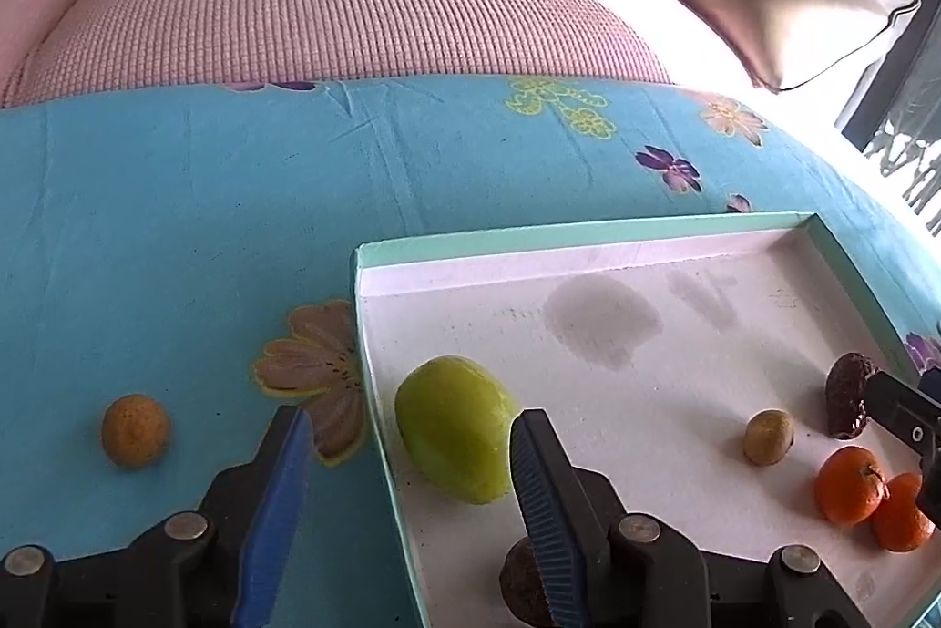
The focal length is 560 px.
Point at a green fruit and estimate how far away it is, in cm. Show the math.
Pixel: (454, 414)
Edges: (448, 492), (461, 357)
Span in pixels = √((461 - 448)² + (492 - 357)²) = 136 px
Actual span ≈ 4.5 cm
Depth = focal length × actual span / span in pixels = 560 × 4.5 / 136 = 18.5 cm
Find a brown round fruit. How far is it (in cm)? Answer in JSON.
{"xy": [135, 422], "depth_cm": 17.2}
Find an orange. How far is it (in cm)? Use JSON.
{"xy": [849, 484], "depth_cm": 17.3}
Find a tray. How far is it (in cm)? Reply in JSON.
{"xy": [651, 336], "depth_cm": 24.3}
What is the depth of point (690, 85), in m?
0.480
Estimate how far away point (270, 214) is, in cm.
26.6
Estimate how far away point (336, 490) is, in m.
0.186
